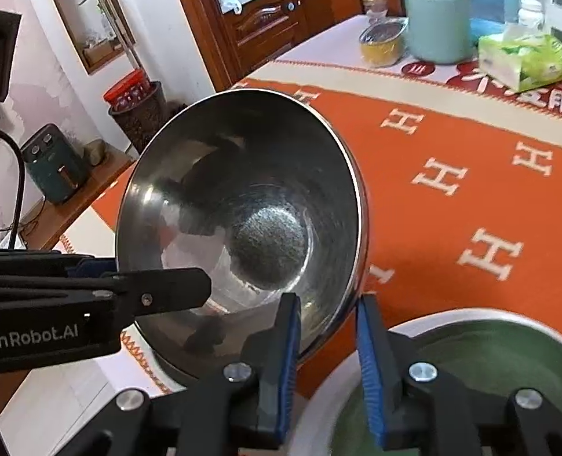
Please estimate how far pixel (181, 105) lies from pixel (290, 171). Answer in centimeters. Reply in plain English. Around 164.2 centimeters, point to point.
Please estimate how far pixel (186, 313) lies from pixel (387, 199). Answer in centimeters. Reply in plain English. Around 24.4 centimeters, point to point.
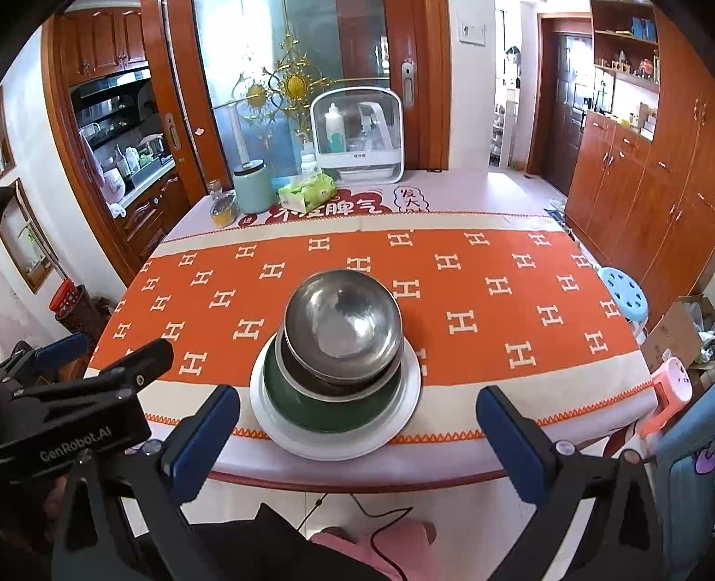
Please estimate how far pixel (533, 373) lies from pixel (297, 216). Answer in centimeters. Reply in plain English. Around 63.3 centimeters, point to point.
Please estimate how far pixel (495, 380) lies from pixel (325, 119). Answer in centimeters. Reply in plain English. Around 75.9 centimeters, point to point.
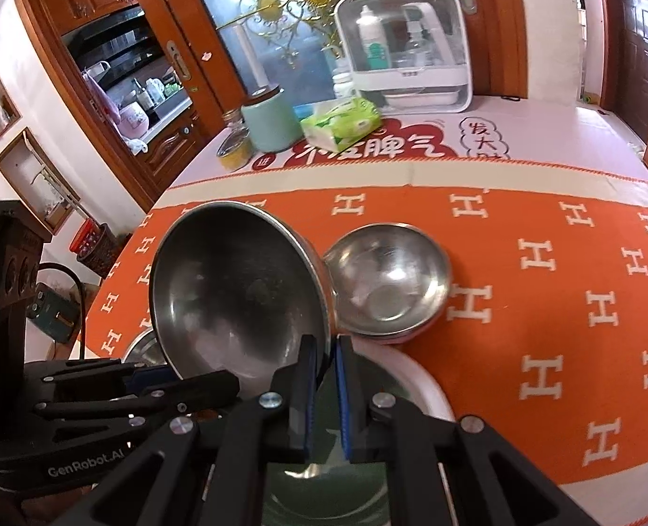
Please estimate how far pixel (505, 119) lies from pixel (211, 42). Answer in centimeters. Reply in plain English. Around 78.4 centimeters, point to point.
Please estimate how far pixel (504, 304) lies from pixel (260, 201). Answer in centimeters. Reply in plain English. Around 41.1 centimeters, point to point.
